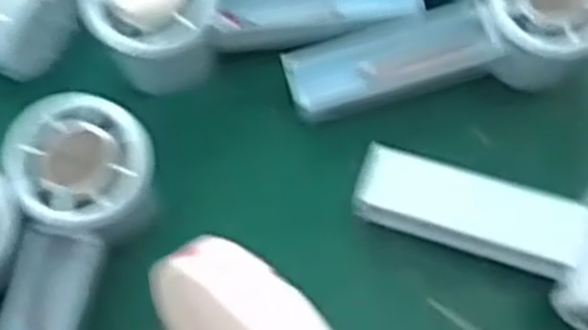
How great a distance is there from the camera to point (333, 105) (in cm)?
40.8

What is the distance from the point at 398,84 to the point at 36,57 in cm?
17.4

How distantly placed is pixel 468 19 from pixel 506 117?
0.06 meters

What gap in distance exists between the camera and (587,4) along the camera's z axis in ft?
1.27

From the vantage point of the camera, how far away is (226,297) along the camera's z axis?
0.915ft

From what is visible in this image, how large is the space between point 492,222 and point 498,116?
0.228 ft

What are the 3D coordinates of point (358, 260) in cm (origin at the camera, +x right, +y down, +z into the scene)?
(3.1, 4.6, 42.6)

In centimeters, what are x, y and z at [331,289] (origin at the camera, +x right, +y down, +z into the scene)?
(1.9, 6.1, 42.9)

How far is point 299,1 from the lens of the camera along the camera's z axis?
0.43 meters

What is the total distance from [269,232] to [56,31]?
0.464 ft

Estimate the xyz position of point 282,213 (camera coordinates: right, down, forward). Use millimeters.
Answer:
(-6, 24, 432)

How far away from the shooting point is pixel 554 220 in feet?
1.27

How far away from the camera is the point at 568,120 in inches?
17.01

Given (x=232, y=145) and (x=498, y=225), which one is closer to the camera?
(x=498, y=225)

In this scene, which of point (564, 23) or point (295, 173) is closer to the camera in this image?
point (564, 23)

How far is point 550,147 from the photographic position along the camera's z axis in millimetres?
430

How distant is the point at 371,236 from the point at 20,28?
7.51 inches

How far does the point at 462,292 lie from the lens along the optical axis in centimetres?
41.2

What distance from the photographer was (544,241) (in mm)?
385

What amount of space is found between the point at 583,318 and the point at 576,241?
0.03 metres

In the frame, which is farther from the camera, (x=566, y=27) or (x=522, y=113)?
(x=522, y=113)
